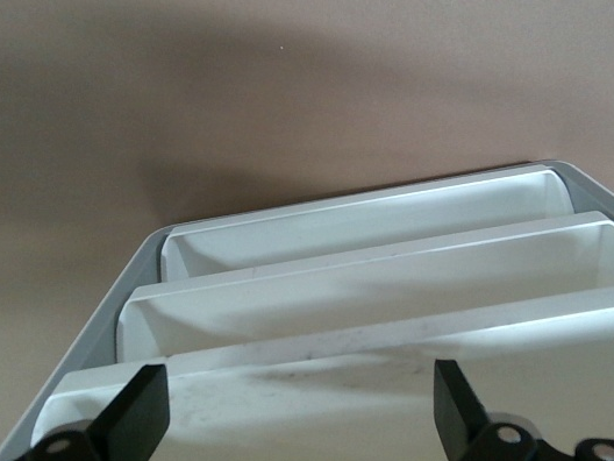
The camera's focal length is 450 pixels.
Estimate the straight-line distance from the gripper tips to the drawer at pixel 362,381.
Roughly 2.3 centimeters.

